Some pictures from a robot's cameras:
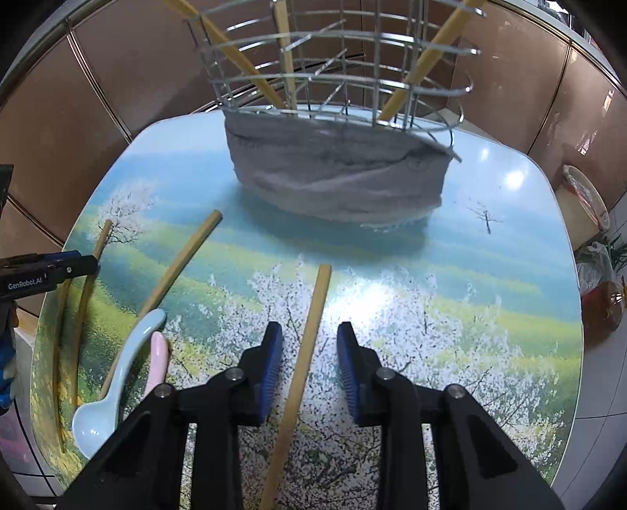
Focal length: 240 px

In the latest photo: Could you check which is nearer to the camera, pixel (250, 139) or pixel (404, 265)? Pixel (250, 139)
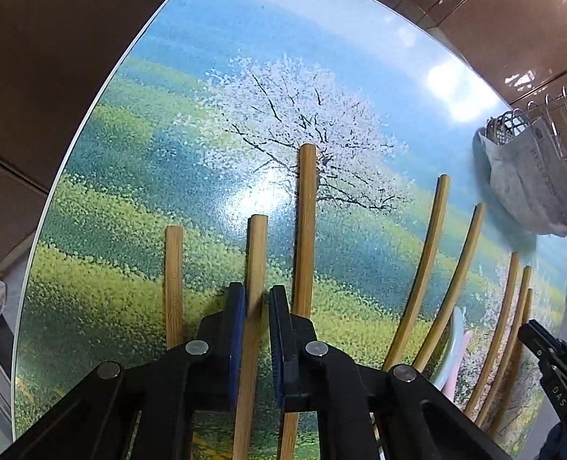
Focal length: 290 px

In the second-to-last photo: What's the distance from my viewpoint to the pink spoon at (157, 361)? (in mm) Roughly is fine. Approximately 126 millimetres
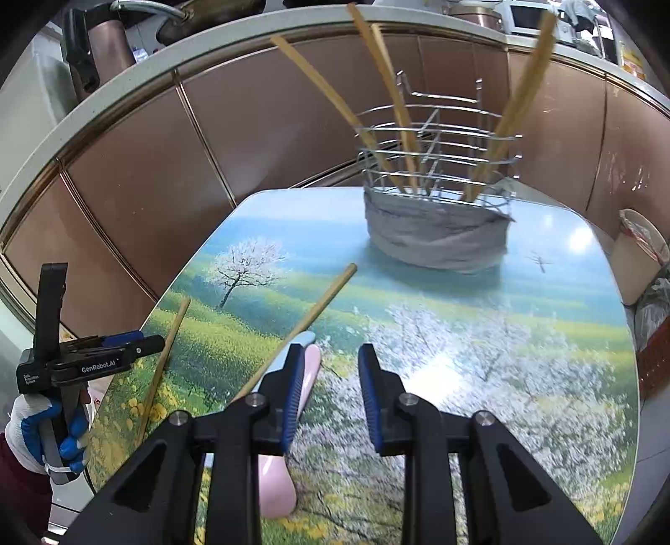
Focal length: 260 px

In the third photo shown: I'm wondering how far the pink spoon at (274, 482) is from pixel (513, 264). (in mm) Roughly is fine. Approximately 291 millimetres
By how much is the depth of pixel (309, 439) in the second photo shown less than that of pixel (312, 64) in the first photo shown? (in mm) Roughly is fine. 262 millimetres
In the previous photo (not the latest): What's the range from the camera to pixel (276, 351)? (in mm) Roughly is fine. Approximately 86 millimetres
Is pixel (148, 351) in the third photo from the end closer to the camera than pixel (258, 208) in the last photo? Yes
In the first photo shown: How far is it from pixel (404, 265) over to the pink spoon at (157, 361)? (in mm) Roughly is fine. Approximately 173 millimetres
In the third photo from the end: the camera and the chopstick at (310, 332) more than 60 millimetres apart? Yes
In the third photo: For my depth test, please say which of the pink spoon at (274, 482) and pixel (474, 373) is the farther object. Pixel (474, 373)
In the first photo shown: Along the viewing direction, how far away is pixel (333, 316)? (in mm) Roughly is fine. Approximately 136 millimetres
